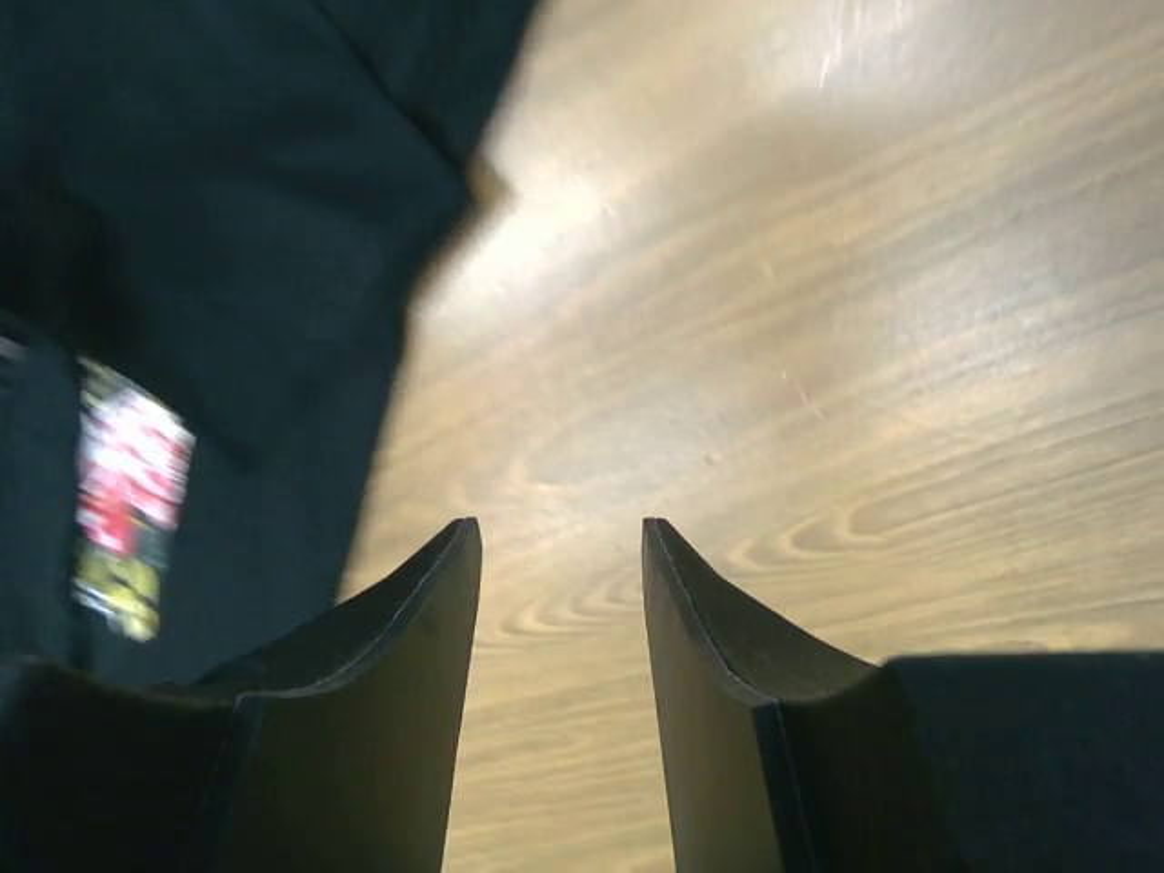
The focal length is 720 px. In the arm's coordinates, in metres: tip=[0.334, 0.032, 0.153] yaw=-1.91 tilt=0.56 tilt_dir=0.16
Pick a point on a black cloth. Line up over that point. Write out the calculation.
Black cloth: at (244, 164)
Spot straight below the gripper: (676, 357)
Error right in the image ~ -0.182 m
Error up in the image ~ 0.071 m
Image right, in the arm's axes = (cos(yaw), sin(yaw)) = (cos(-1.91), sin(-1.91)) = (-0.333, -0.943)
Image up, in the arm's axes = (-sin(yaw), cos(yaw)) = (0.943, -0.333)
Move = error right * image right + error up * image up = -0.182 * (-0.333, -0.943) + 0.071 * (0.943, -0.333) = (0.128, 0.148) m
New position = tip + move = (0.334, 0.032) + (0.128, 0.148) = (0.462, 0.180) m
Distance to move = sqrt(0.128**2 + 0.148**2) = 0.196 m
Lined up before moving (within 0.02 m)? 0.196 >= 0.02, so no
